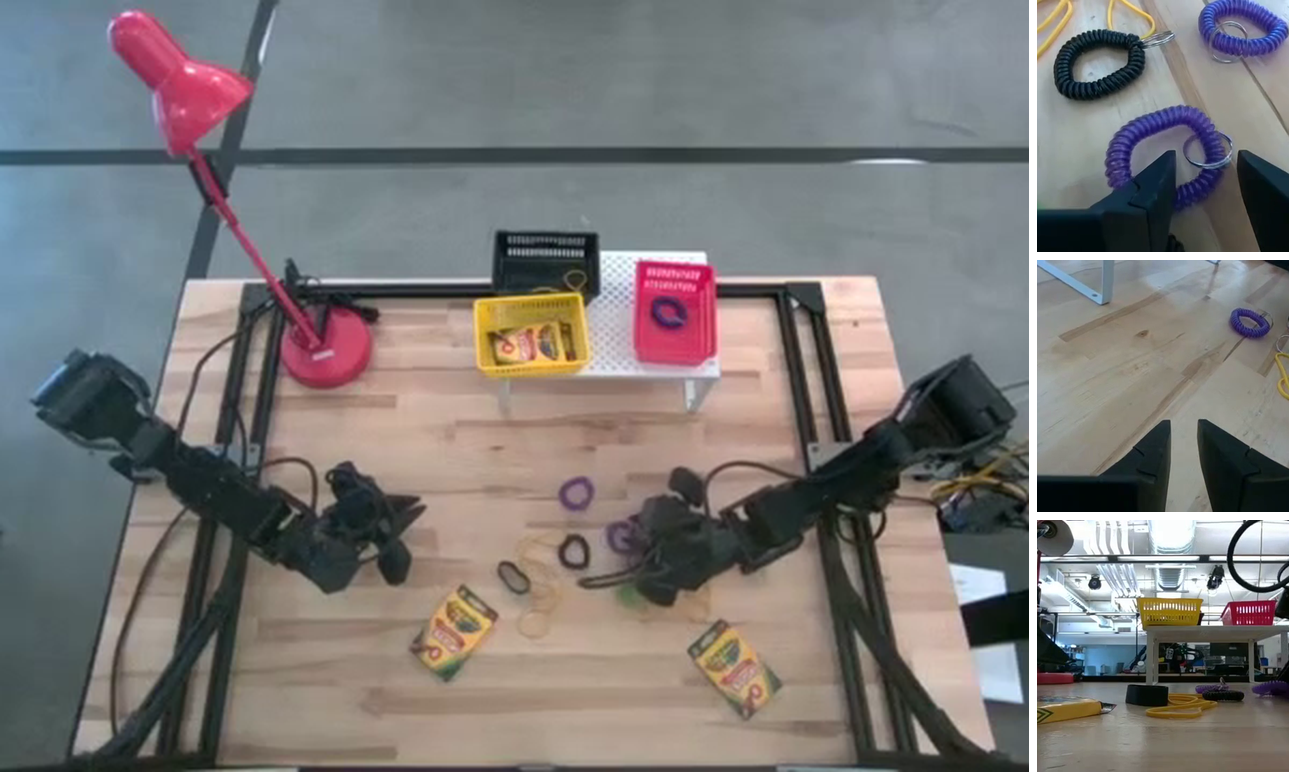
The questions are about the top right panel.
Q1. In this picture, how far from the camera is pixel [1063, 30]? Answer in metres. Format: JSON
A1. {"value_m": 0.159}

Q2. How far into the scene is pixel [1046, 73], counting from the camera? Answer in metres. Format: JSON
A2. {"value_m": 0.145}

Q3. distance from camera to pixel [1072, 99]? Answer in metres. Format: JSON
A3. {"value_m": 0.135}

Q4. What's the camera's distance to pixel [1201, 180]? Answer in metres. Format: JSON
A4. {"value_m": 0.104}

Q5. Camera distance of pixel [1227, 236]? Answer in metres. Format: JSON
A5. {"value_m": 0.098}

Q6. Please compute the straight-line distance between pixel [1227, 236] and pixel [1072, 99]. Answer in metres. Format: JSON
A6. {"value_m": 0.108}

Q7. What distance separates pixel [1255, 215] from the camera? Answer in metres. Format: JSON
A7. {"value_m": 0.083}

